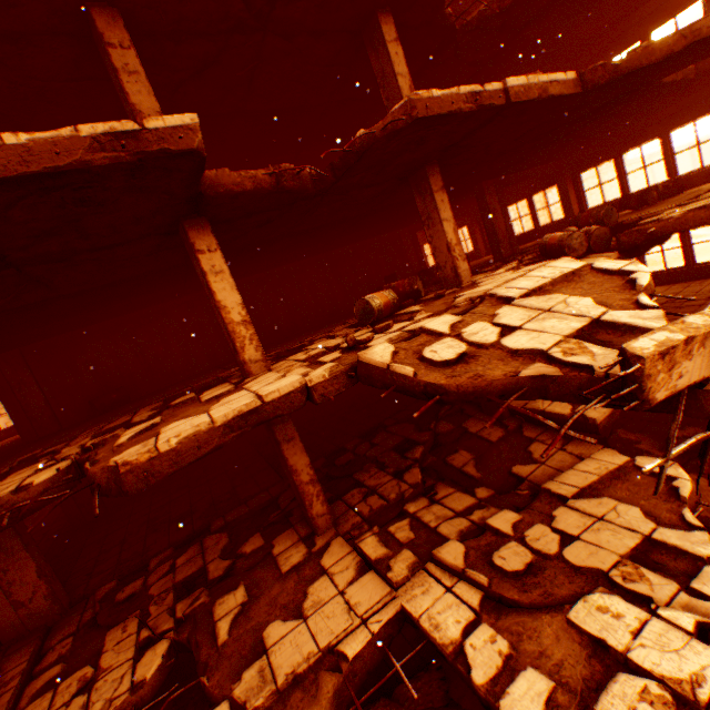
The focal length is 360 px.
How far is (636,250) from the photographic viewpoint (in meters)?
7.49

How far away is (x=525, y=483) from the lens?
6.57 meters

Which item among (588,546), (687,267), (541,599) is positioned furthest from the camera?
(687,267)

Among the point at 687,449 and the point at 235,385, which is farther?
the point at 687,449

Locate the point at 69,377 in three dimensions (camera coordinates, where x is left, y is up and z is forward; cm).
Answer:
(881, -70, 1095)

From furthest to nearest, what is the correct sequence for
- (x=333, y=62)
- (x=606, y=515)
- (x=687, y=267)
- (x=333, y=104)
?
(x=687, y=267)
(x=333, y=104)
(x=333, y=62)
(x=606, y=515)

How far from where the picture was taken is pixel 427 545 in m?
5.36

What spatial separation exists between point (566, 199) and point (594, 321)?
43.6ft

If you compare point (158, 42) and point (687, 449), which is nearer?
point (158, 42)

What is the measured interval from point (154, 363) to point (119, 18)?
9230 millimetres

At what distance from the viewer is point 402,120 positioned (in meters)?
4.89

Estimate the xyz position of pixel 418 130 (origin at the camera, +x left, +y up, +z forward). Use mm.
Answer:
(-982, 3458, 5465)

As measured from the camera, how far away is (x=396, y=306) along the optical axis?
7527 mm

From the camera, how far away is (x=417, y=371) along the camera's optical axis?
3816mm

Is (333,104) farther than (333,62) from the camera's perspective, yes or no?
Yes

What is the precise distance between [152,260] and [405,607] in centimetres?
709

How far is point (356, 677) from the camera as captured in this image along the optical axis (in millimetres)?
4129

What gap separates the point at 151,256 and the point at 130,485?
4.65m

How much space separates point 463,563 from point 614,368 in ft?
10.4

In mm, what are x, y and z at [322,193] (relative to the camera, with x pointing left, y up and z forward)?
(636, 3137, 6898)

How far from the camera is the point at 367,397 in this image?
13000mm

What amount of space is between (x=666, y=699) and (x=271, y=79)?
36.0 ft

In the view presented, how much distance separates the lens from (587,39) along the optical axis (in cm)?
1152
